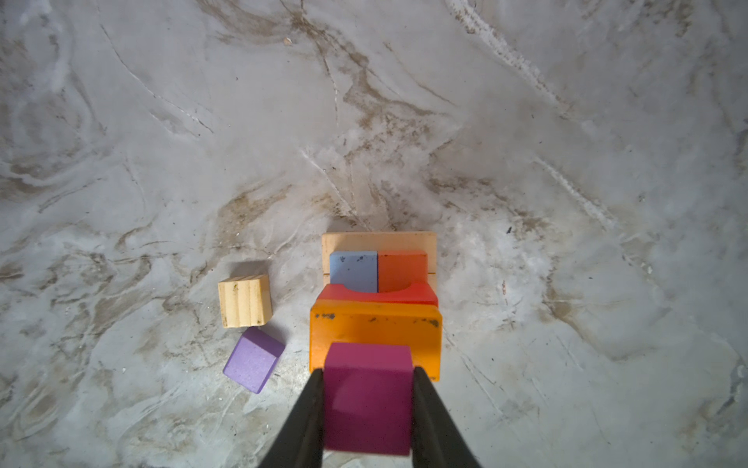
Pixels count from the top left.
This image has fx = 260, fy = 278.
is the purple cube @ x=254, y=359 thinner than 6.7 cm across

yes

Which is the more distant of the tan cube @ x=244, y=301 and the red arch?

It's the tan cube.

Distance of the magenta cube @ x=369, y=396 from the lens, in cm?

The camera is 8.5 cm from the magenta cube @ x=369, y=396.

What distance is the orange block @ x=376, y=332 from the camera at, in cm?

Close to 11.3 cm.

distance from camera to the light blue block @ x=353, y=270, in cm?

The depth is 15.7 cm.

